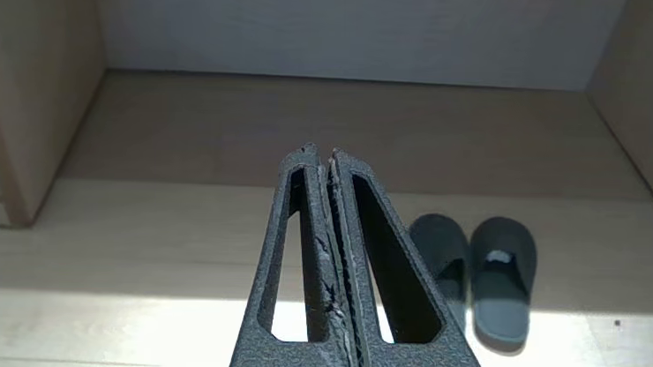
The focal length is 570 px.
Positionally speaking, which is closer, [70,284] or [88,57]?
[70,284]

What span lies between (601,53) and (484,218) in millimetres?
567

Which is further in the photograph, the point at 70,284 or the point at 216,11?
the point at 216,11

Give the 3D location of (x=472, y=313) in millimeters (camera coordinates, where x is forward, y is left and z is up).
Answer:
(899, -224, -200)

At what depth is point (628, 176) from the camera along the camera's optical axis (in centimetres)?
120.5

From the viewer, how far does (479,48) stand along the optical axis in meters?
1.341

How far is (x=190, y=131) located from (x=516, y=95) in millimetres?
768

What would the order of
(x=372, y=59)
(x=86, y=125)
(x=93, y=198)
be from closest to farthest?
(x=93, y=198), (x=86, y=125), (x=372, y=59)

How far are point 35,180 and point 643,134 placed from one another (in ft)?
3.851

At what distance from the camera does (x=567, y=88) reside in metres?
1.418

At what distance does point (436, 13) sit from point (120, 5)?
0.698 m

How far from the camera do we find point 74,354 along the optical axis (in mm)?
793

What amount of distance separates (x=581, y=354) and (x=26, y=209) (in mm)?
915

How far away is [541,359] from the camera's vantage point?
0.872 metres

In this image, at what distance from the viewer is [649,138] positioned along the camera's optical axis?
119.1 cm

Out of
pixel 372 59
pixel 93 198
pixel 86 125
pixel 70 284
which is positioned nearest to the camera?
pixel 70 284

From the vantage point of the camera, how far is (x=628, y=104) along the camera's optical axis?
1261mm

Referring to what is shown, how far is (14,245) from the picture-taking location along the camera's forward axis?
92.5cm

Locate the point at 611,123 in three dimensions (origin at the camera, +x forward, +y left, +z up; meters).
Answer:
(1.323, -0.632, 0.133)

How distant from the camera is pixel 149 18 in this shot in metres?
1.256

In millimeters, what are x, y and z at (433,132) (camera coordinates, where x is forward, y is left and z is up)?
(1257, -229, 110)

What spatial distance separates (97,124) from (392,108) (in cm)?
64.8

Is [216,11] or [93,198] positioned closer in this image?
[93,198]
